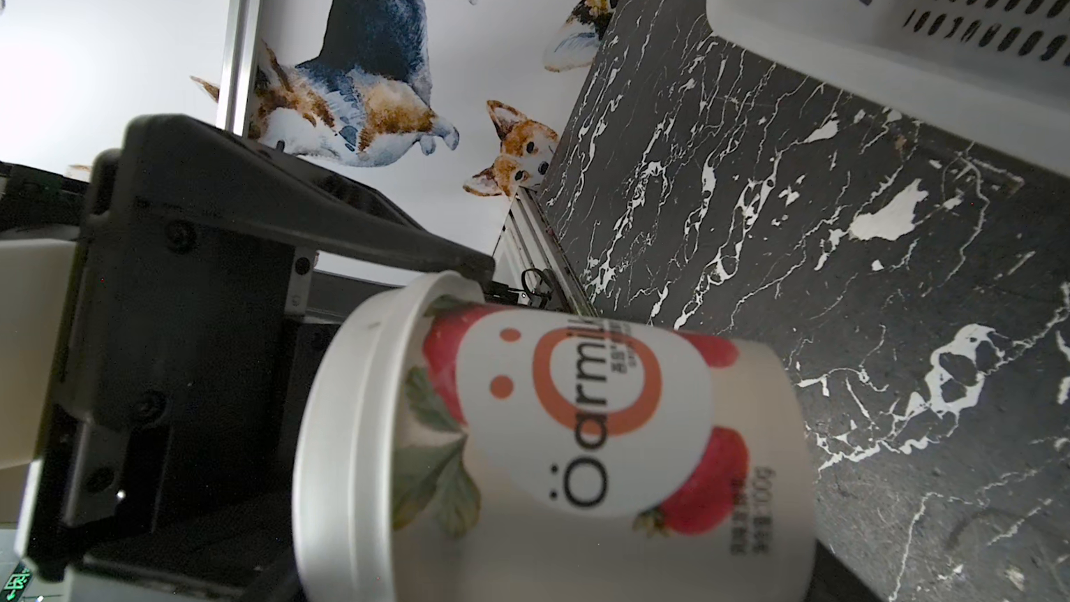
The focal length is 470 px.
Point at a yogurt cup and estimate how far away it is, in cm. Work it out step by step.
Position in the image: (551, 471)
Edge pixels: (294, 501), (800, 410)
Apparent span = √((800 − 294)² + (501 − 410)²) = 514 px
Real span ≈ 7.4 cm
Distance from the camera = focal length × real span ÷ apparent span = 470 × 7.4 ÷ 514 = 6.8 cm
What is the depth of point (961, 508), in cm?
21.1
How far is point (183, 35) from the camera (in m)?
0.599
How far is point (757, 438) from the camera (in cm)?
6.9
